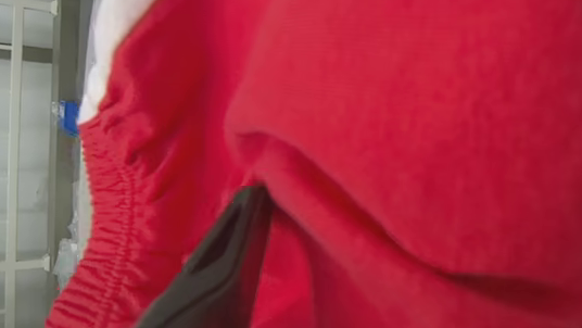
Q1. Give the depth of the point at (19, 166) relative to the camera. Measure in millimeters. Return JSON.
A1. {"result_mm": 2249}

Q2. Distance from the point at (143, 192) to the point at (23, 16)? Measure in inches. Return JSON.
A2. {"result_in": 92.2}

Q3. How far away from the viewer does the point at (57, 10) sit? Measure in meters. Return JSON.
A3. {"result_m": 2.198}

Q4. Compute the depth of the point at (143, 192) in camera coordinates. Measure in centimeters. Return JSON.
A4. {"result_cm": 14.2}

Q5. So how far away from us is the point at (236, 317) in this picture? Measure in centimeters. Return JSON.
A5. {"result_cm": 8.6}

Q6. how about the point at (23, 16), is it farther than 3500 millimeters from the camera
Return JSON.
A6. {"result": false}

